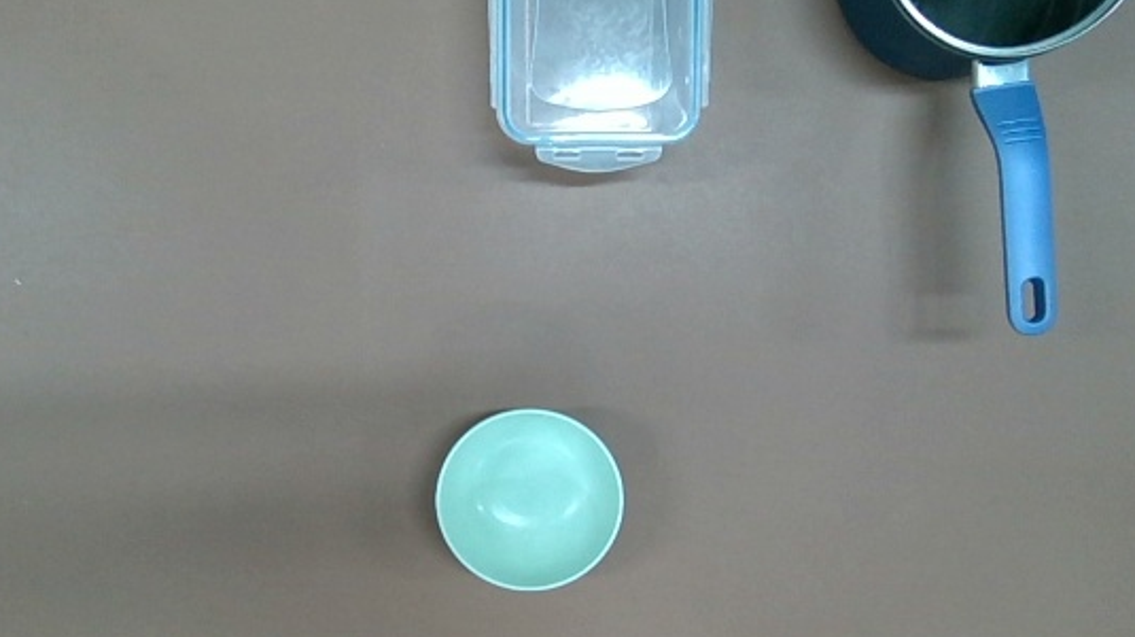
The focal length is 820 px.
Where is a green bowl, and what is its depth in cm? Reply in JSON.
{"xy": [531, 485], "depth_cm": 63.3}
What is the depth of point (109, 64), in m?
0.59
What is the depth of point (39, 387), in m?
0.63
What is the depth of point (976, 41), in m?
0.52
